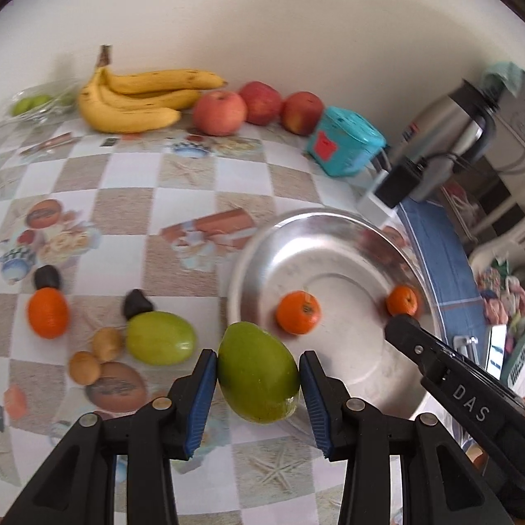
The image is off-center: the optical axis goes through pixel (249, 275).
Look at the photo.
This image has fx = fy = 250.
With the camera at the origin and axes x right, y down, z forward, what are the coordinates of the green mango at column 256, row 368 in centimeters?
(0.1, 3.4, 10.4)
Give the 3D coordinates of the tangerine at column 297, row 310 relative to the camera origin, in centimeters, with the axis convention x right, y down, z forward.
(3.3, 1.7, 19.7)
